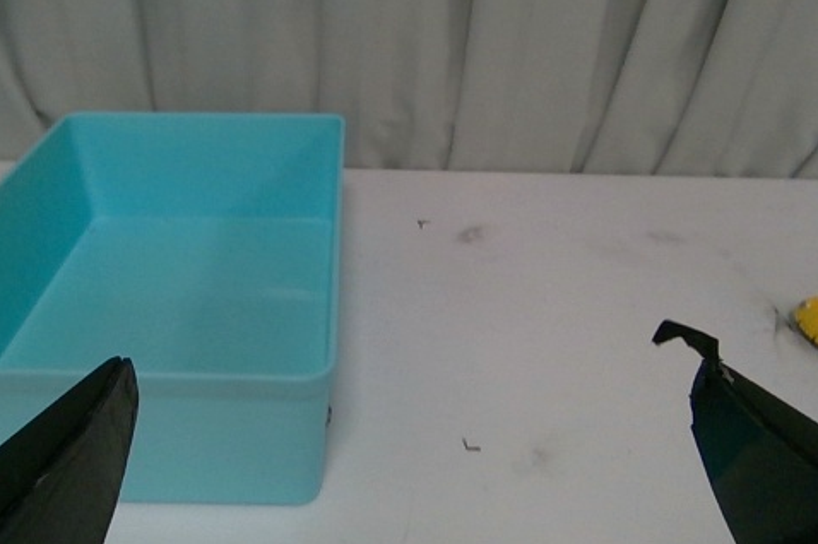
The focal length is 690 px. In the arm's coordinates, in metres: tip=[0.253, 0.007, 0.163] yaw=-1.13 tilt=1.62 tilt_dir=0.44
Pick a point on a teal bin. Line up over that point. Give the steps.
Teal bin: at (192, 295)
Spot straight below the gripper: below the picture
Gap right in the picture ≈ -0.113 m
Gap up in the picture ≈ 0.363 m
Picture right, in the arm's axes = (cos(yaw), sin(yaw)) = (cos(-1.13), sin(-1.13)) = (0.427, -0.904)
Picture up, in the arm's axes = (-sin(yaw), cos(yaw)) = (0.904, 0.427)
Move = gap right · picture right + gap up · picture up = -0.113 · (0.427, -0.904) + 0.363 · (0.904, 0.427) = (0.280, 0.257) m
Target = tip + move = (0.253, 0.007) + (0.280, 0.257) = (0.533, 0.264) m
Length of the move = √(0.280² + 0.257²) = 0.380 m
Lined up before moving (within 0.02 m)? 0.380 ≥ 0.02, so no
